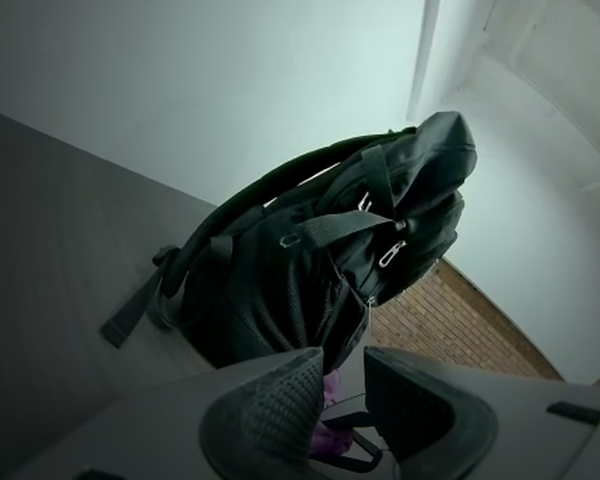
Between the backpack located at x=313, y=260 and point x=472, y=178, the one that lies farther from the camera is point x=472, y=178.
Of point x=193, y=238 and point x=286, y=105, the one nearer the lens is point x=193, y=238.
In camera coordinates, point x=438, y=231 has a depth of 257mm.
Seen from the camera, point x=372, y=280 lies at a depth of 281mm.
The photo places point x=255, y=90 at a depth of 579mm.
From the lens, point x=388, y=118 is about 1278mm away.
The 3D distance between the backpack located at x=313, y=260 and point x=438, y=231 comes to 184mm.
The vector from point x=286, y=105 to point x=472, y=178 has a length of 1707mm.
